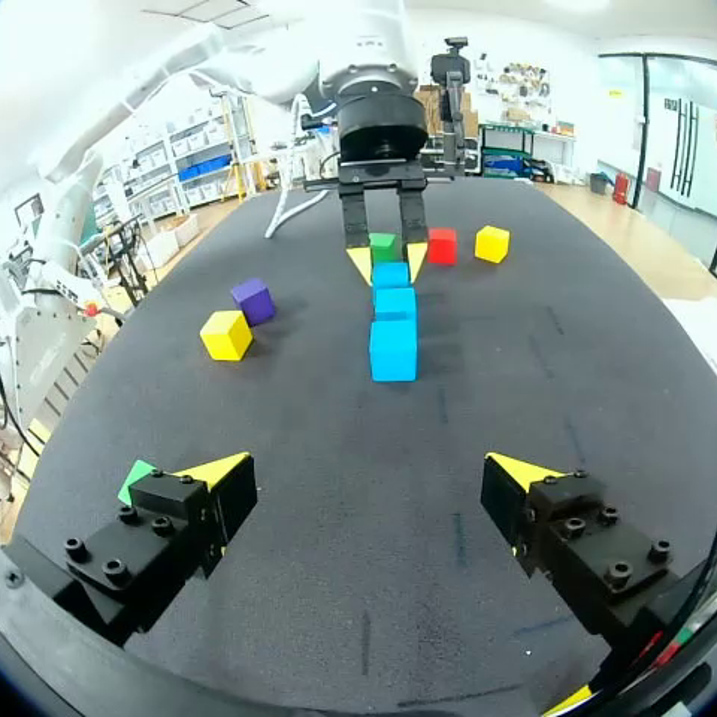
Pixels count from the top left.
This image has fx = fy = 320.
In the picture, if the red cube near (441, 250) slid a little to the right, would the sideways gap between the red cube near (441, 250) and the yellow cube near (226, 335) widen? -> yes
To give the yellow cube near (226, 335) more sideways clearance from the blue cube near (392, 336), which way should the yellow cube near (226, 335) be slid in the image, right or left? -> left
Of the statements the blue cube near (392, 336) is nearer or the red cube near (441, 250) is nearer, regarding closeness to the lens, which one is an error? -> the red cube is nearer
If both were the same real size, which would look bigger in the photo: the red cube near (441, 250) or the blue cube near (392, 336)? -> the blue cube
